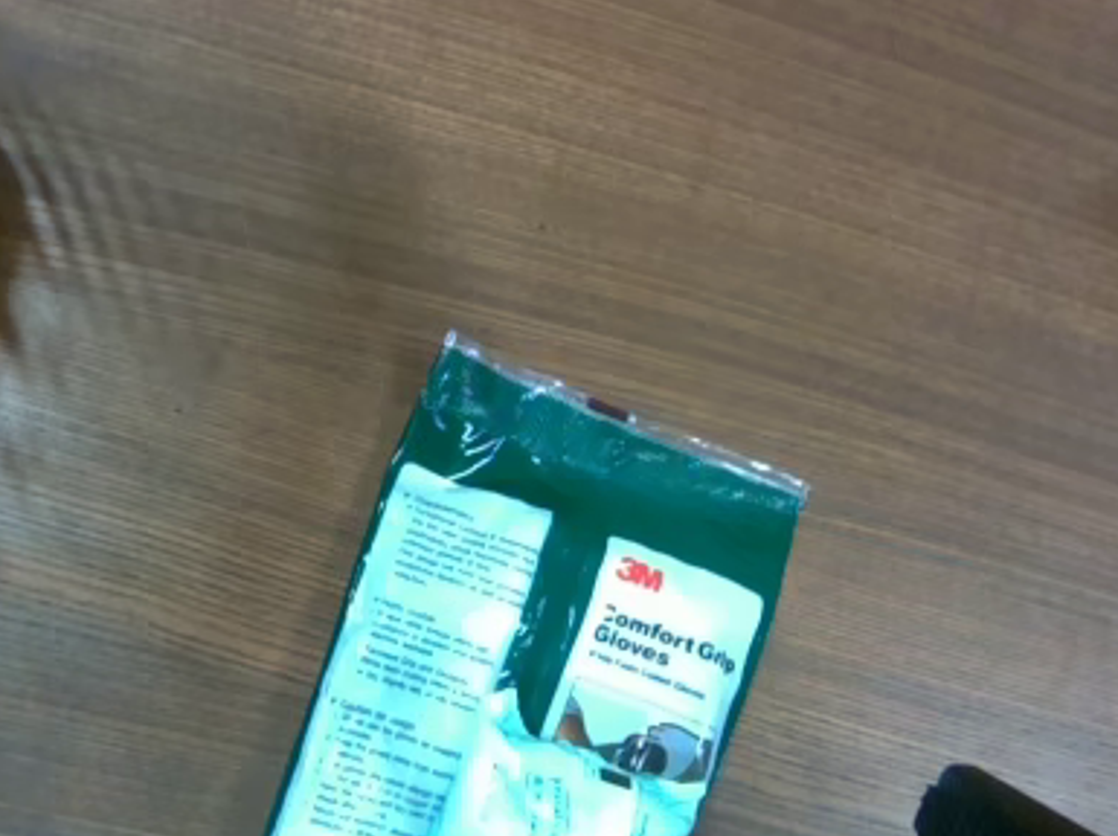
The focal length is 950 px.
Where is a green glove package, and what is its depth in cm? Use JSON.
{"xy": [564, 582], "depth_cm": 30.1}
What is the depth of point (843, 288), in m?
0.35
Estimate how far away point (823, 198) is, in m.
0.35
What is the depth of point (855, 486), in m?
0.34
